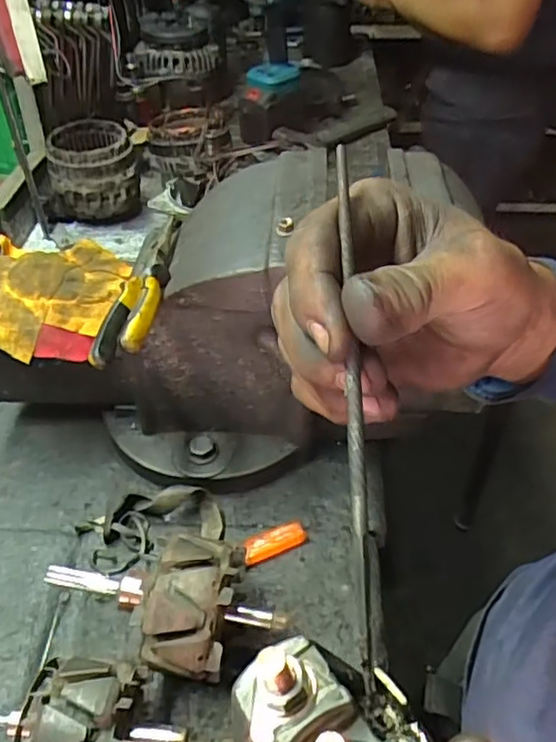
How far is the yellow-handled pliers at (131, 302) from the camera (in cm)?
53.6
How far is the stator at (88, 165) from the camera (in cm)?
92.8
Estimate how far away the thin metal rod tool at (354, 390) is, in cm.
19.5
